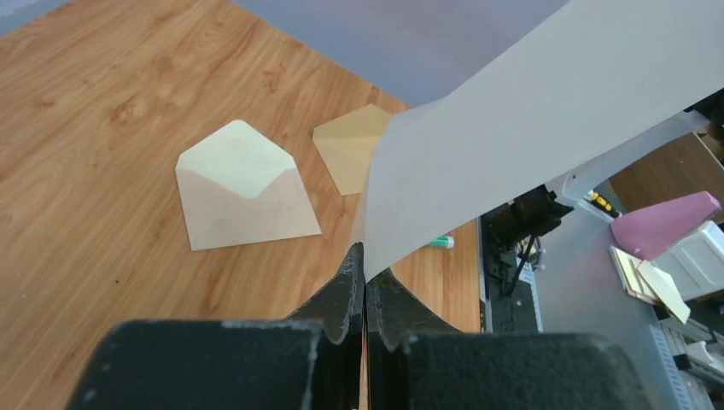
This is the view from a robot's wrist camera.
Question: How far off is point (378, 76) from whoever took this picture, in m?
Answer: 0.829 m

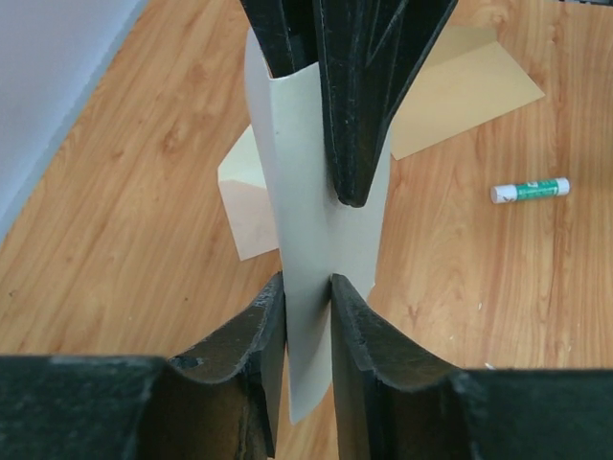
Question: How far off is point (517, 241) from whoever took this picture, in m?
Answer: 0.455 m

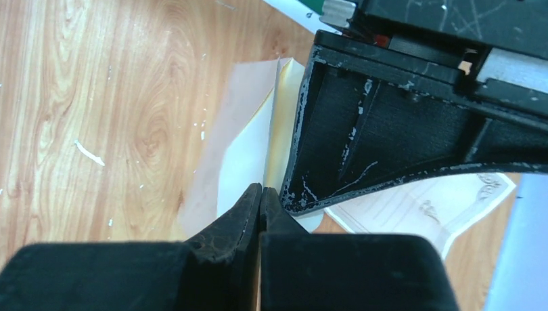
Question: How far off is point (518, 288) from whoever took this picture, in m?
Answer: 0.461 m

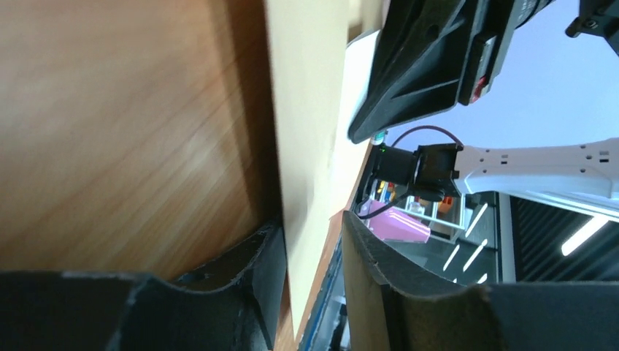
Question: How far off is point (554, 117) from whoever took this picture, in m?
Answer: 0.711 m

